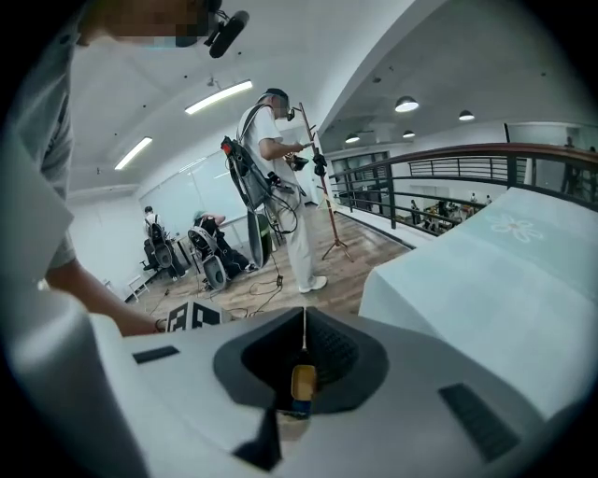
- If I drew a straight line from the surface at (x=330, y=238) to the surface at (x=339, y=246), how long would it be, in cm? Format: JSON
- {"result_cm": 38.6}
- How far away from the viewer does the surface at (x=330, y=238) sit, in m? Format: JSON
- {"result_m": 2.243}
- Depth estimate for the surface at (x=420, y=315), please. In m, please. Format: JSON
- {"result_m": 0.122}
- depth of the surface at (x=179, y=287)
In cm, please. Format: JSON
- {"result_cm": 202.0}
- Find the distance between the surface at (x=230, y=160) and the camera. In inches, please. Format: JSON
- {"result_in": 27.4}
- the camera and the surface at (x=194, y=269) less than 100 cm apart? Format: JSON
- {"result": false}
